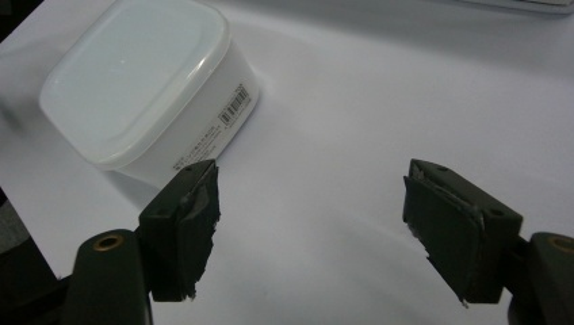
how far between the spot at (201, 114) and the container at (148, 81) 0.034 m
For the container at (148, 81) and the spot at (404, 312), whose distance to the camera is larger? The container at (148, 81)
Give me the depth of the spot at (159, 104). 0.155 m
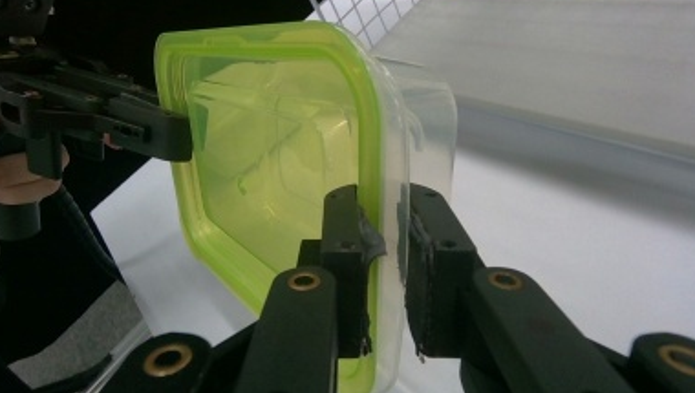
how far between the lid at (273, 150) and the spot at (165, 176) 0.350 m
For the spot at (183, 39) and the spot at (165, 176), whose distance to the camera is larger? The spot at (165, 176)
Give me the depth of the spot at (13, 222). 0.243 m
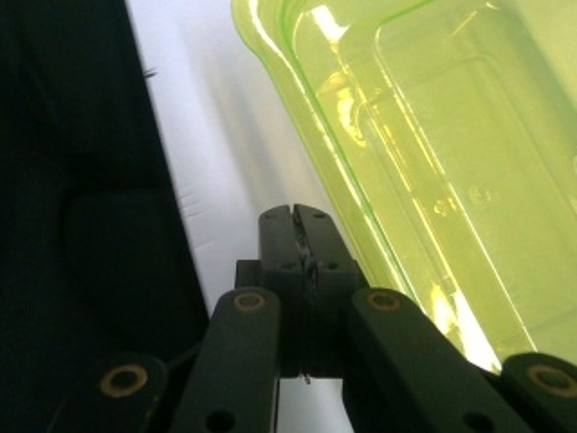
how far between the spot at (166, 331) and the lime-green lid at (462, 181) 0.114 m
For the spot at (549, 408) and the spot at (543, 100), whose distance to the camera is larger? The spot at (543, 100)
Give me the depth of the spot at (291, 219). 0.106 m
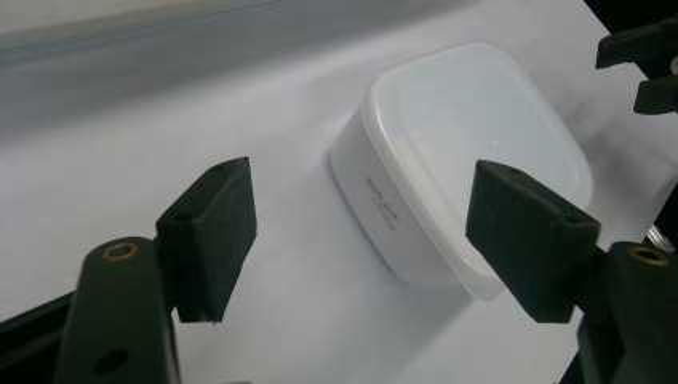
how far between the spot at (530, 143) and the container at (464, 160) 0.052 m
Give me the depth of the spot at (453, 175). 0.157 m
